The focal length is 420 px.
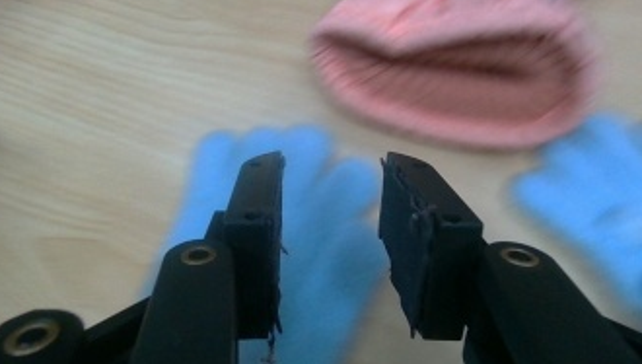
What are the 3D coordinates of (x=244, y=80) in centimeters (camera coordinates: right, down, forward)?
(-3.6, -4.7, 19.4)

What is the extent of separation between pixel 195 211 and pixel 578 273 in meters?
0.134

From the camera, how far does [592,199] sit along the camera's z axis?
153 millimetres

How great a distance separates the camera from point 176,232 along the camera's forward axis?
0.148 meters

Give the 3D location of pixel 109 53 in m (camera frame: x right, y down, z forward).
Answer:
(-0.107, -0.065, 0.205)

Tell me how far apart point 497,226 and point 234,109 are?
117mm

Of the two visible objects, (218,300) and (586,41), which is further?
(586,41)

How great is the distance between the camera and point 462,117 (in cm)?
16.2

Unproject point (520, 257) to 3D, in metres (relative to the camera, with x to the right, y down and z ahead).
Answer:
(0.034, 0.013, 0.075)

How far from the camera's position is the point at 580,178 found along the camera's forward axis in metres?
0.157

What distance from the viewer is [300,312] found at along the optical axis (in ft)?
0.445

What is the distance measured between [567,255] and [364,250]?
2.75 inches

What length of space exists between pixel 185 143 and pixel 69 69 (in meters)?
0.082

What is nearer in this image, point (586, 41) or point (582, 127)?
point (586, 41)

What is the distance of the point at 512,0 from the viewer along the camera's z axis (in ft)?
0.471

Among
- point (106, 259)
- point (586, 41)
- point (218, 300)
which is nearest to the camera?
point (218, 300)

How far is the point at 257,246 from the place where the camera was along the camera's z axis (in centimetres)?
7.5

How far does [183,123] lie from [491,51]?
125 millimetres

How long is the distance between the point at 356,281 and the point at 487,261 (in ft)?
0.244

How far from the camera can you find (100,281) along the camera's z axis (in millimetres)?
151

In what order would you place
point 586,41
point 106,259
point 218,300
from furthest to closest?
point 106,259 > point 586,41 > point 218,300

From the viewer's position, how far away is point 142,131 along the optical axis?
0.597 ft
